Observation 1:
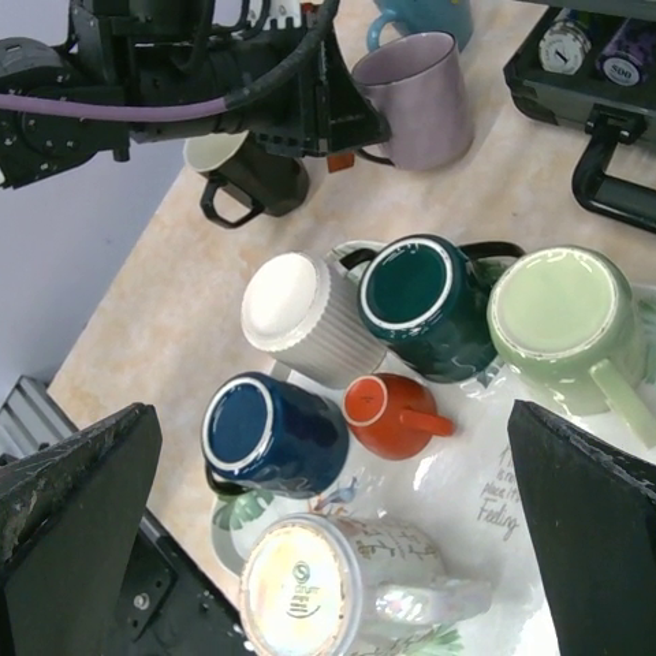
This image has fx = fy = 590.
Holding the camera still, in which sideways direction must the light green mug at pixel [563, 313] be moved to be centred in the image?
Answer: left
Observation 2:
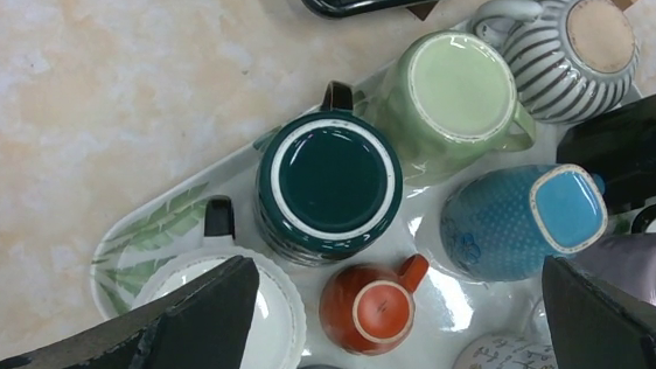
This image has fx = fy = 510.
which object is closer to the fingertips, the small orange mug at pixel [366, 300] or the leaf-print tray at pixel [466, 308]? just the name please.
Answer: the small orange mug
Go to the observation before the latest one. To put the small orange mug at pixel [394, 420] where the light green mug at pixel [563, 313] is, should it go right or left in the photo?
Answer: right
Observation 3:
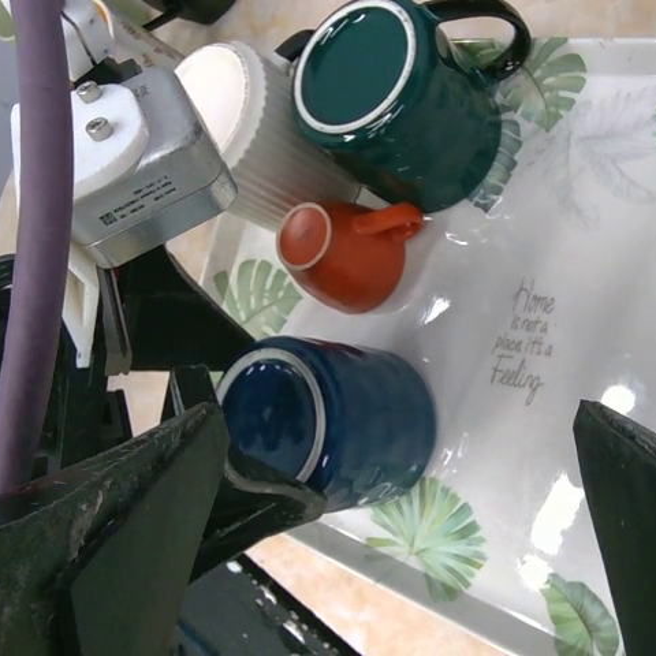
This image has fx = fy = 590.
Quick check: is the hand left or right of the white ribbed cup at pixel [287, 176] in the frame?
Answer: right
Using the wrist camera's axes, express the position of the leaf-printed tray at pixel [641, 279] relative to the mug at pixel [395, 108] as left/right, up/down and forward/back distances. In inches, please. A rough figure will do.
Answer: 5 in to the right; 3 in down; 1 in forward
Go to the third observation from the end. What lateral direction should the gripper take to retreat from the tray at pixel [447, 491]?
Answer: left
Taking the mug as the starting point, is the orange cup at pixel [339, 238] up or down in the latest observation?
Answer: down
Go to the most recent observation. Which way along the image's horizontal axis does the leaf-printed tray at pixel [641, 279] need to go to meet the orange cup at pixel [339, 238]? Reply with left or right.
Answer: left
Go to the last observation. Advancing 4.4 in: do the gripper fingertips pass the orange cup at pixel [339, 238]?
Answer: no
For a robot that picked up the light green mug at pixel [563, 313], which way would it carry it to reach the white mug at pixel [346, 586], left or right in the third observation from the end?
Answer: left
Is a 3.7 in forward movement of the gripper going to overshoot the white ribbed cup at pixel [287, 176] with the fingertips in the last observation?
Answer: no
